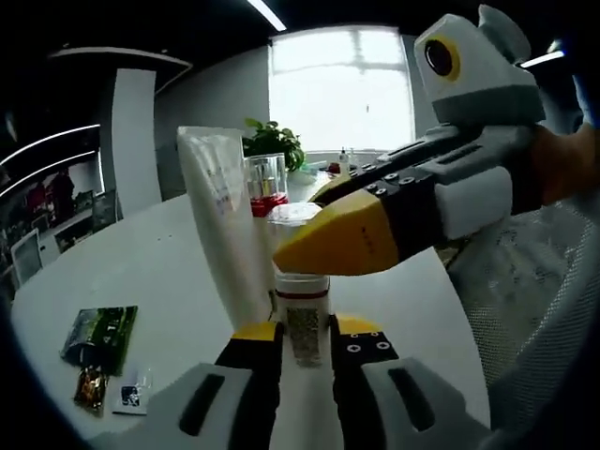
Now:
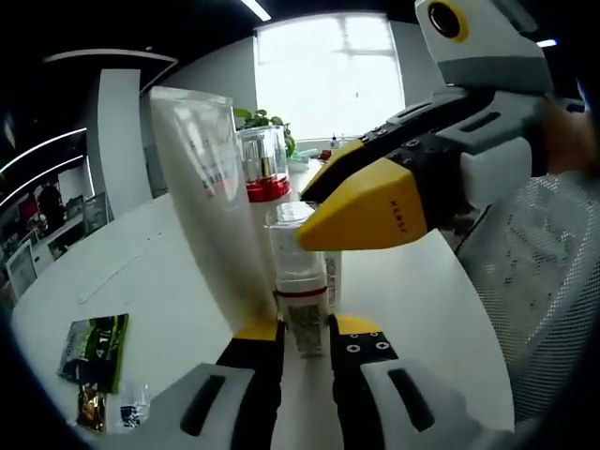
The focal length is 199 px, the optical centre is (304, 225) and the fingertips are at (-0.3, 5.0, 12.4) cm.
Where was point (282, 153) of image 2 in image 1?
[283, 175]
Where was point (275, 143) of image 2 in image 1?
[277, 167]
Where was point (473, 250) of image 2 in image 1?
[464, 265]
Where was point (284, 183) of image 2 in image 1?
[284, 201]
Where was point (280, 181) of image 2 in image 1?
[281, 199]
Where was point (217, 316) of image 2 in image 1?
[222, 314]
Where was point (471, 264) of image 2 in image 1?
[461, 278]
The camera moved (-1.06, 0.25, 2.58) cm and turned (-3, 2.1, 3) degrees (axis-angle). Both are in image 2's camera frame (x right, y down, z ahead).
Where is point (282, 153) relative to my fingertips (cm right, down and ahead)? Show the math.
Same point in image 1: (283, 175)
Lens distortion: too large to triangulate
Depth ~ 13.8 cm
Right of the camera ~ -1.6 cm
Down from the camera ~ -5.2 cm
Offset = (right, down, depth) - fingertips = (-1.6, -5.2, 13.8) - (-0.3, 5.0, 12.4) = (-1.3, -10.2, 1.4) cm
Between the fingers? no
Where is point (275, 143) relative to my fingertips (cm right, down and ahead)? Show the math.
Same point in image 1: (277, 167)
Lens distortion: too large to triangulate
Depth ~ 13.2 cm
Right of the camera ~ -2.1 cm
Down from the camera ~ -5.8 cm
Offset = (right, down, depth) - fingertips = (-2.1, -5.8, 13.2) - (-0.3, 5.0, 12.4) = (-1.8, -10.8, 0.8) cm
Between the fingers? no
